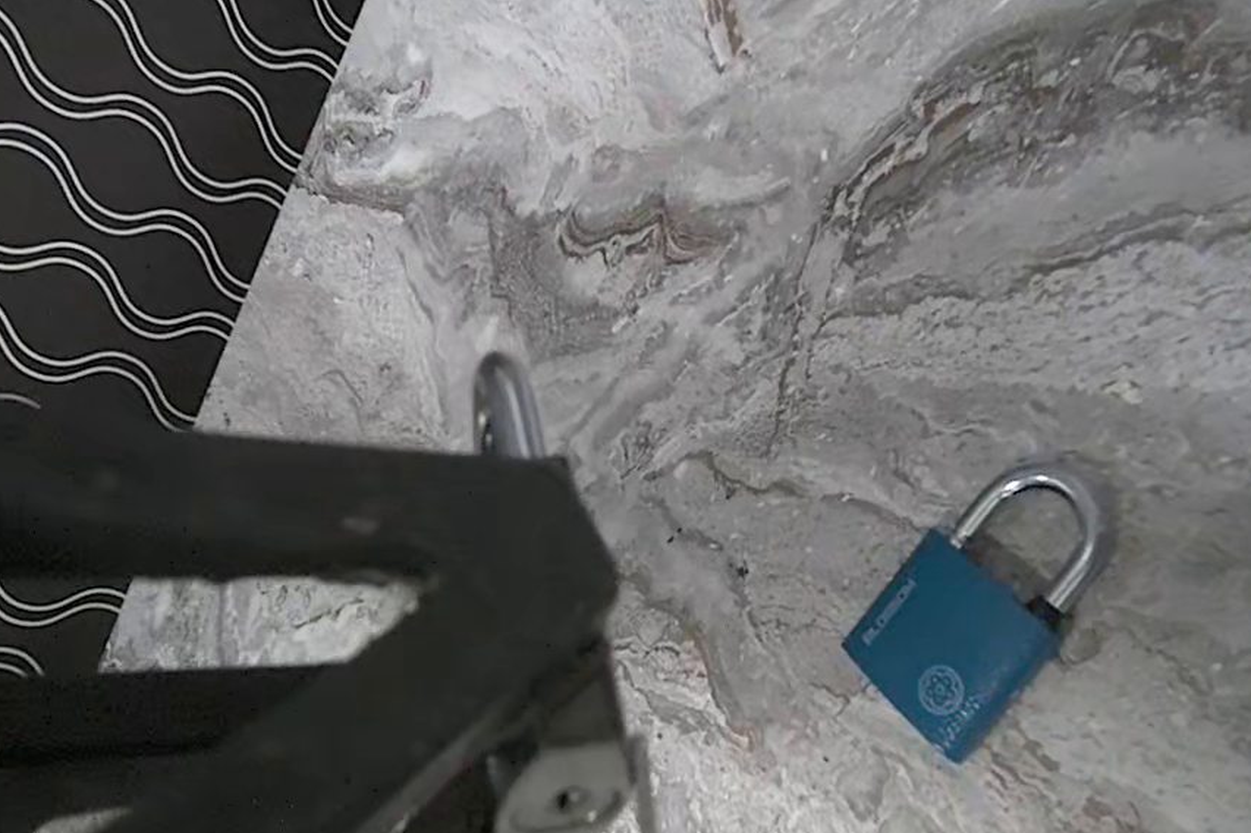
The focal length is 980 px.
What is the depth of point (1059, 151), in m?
0.250
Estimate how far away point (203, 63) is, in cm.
55.8
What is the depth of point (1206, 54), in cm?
23.3
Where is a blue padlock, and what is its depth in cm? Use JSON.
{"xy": [954, 659], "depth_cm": 21.4}
